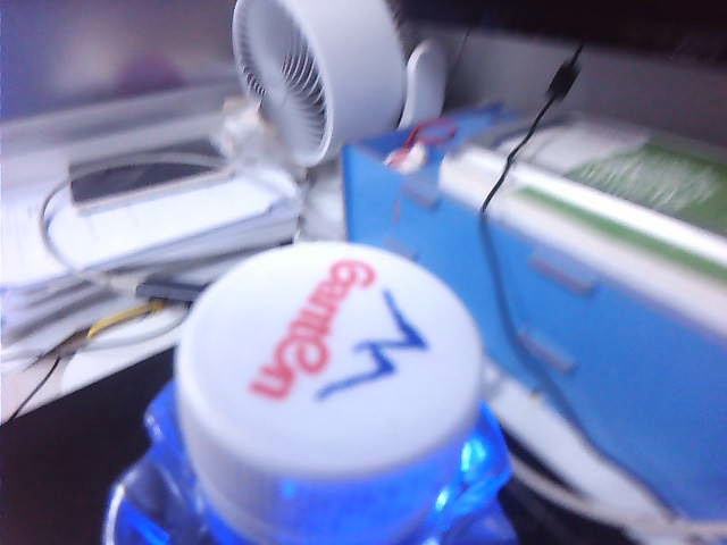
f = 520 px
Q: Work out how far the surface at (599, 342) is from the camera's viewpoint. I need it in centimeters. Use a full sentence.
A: The range from the camera to the surface at (599, 342) is 28.6 centimeters.
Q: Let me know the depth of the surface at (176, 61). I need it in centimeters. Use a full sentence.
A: Along the camera's viewing axis, the surface at (176, 61) is 66.5 centimeters out.
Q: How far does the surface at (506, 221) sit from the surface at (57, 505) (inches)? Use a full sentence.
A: The surface at (57, 505) and the surface at (506, 221) sit about 12.0 inches from each other.
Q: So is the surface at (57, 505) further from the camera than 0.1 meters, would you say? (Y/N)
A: Y
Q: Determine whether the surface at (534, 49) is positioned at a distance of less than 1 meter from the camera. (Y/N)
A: Y
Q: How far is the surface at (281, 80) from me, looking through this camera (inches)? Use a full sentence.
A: In camera coordinates, the surface at (281, 80) has a depth of 23.1 inches.
